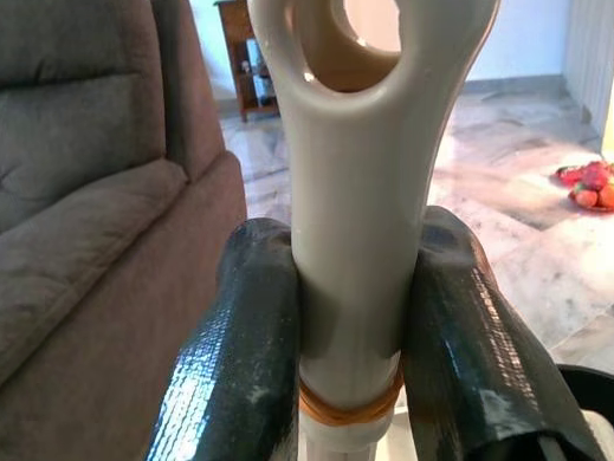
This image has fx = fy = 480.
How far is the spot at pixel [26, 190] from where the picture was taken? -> 38.1 in
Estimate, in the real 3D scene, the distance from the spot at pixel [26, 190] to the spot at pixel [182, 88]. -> 14.8 in
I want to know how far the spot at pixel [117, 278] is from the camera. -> 33.6 in
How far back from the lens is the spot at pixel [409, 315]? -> 3.3 in
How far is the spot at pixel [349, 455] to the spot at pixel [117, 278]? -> 32.2 in
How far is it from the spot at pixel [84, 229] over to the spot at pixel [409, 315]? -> 33.7 in
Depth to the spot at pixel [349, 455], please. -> 4.4 in
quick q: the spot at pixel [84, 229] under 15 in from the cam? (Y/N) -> N
